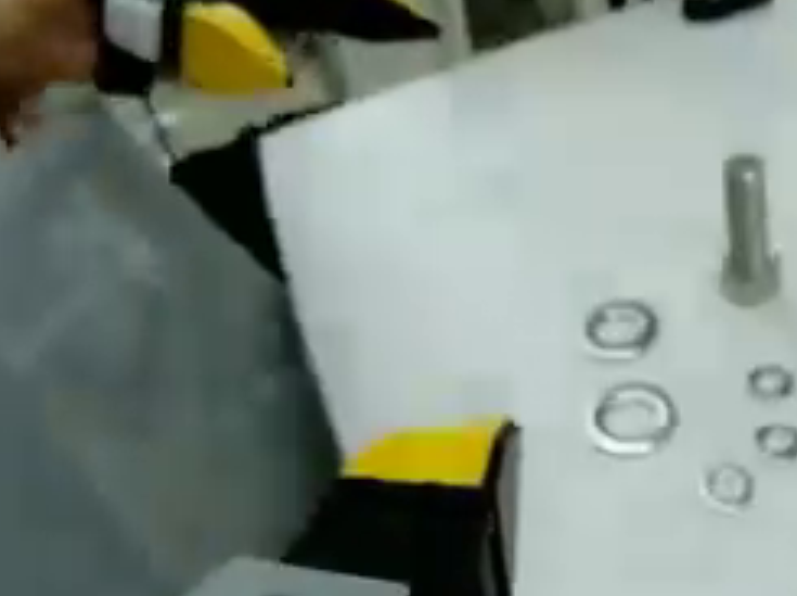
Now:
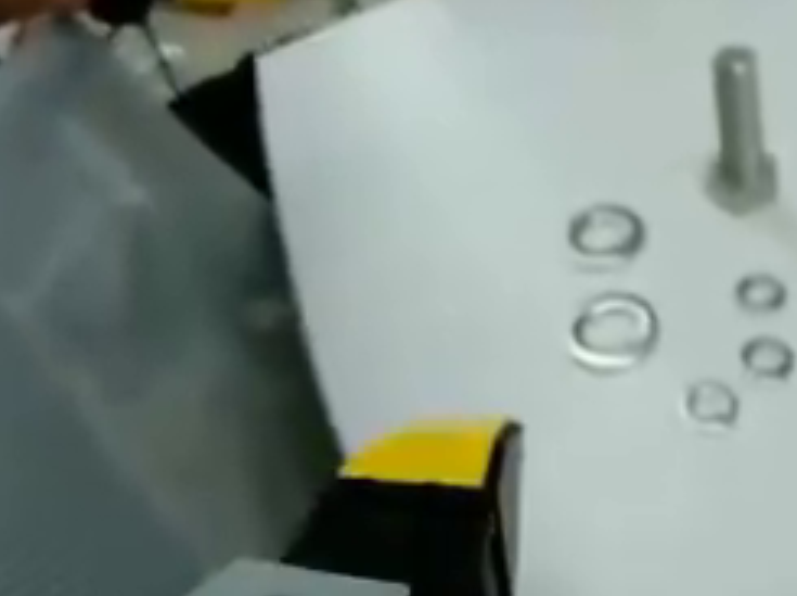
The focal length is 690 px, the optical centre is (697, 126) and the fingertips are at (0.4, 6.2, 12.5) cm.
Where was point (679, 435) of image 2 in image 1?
[698, 515]
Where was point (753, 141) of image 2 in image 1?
[761, 242]
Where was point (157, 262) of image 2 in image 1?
[171, 335]
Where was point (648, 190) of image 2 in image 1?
[660, 285]
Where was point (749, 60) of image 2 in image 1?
[758, 167]
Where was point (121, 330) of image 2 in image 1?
[132, 397]
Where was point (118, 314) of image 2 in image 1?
[130, 381]
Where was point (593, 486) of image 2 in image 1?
[616, 563]
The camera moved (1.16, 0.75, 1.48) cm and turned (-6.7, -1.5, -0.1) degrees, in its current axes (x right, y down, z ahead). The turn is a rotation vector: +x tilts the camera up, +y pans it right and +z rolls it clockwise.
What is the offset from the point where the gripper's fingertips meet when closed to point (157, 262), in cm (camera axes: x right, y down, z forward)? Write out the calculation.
In image 1: (171, 335)
Lens distortion: too large to triangulate
Depth by eye: about 22.9 cm
Right of the camera: about -23.6 cm
Down from the camera: about 6.0 cm
From the fingertips = (right, down, depth) - fingertips = (-23.6, 6.0, 22.9) - (0.4, 6.2, 12.5) = (-24.0, -0.2, 10.4) cm
Between the fingers? no
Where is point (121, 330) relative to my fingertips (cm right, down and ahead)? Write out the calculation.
In image 1: (132, 397)
Lens distortion: too large to triangulate
Depth by eye: about 18.2 cm
Right of the camera: about -21.6 cm
Down from the camera: about 7.7 cm
From the fingertips = (right, down, depth) - fingertips = (-21.6, 7.7, 18.2) - (0.4, 6.2, 12.5) = (-22.0, 1.5, 5.7) cm
Between the fingers? no
